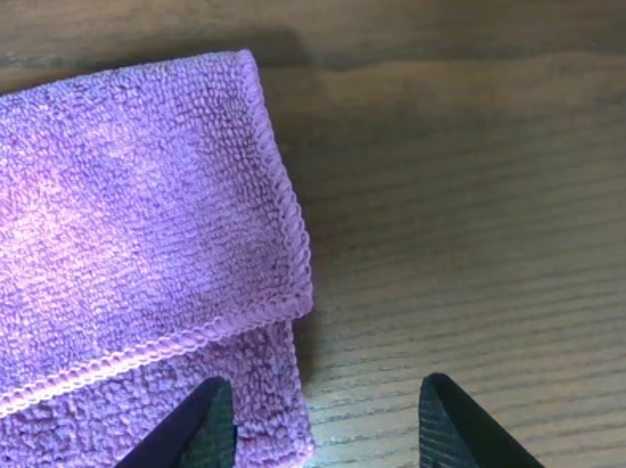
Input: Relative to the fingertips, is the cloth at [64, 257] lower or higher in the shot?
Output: higher
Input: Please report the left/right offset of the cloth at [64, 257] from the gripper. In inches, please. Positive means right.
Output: -2.4
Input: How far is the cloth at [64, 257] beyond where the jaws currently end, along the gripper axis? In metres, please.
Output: 0.037
